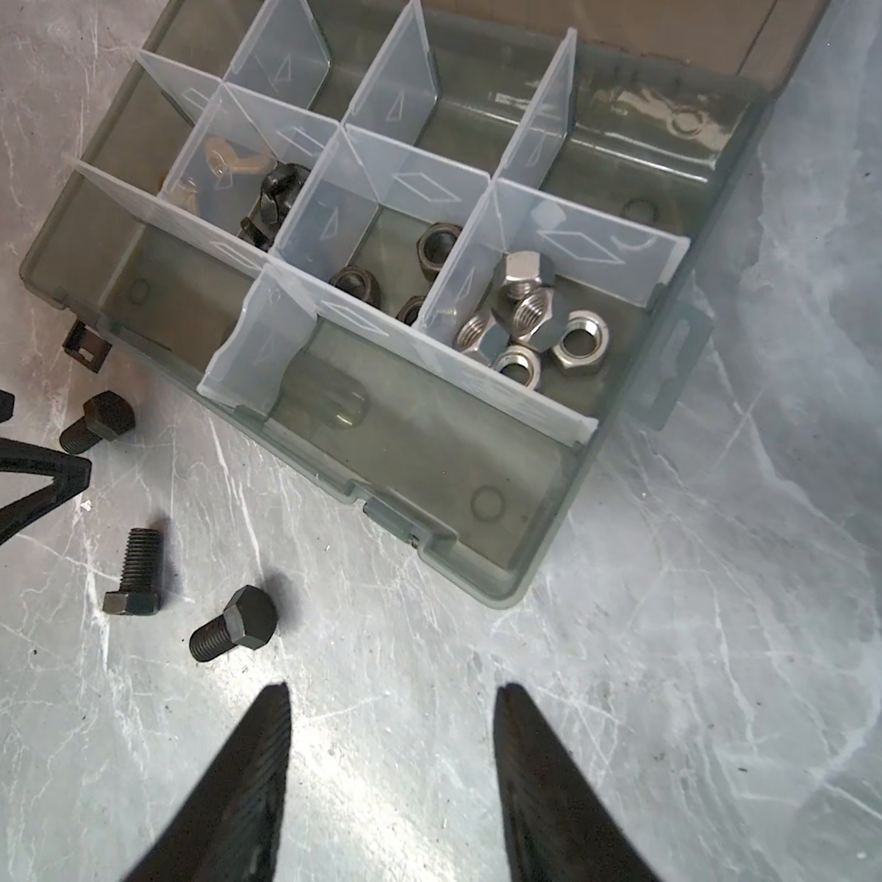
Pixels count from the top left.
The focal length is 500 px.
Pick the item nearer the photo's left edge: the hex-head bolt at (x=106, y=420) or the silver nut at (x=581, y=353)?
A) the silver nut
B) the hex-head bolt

B

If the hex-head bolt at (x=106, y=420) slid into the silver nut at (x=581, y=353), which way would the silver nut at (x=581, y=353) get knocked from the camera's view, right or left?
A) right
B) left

A

